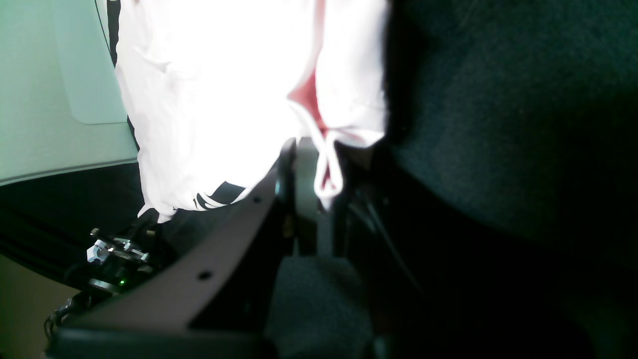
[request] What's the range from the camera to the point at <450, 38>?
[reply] 7.9 centimeters
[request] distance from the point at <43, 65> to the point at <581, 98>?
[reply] 92.9 centimeters
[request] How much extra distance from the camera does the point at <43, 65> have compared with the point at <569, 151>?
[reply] 55.6 centimeters
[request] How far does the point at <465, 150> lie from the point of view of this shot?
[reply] 8.3 centimeters
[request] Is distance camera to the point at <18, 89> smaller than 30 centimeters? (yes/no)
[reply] no
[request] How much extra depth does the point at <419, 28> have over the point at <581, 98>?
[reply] 2.3 centimeters
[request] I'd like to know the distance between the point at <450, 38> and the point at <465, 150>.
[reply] 3.3 centimeters
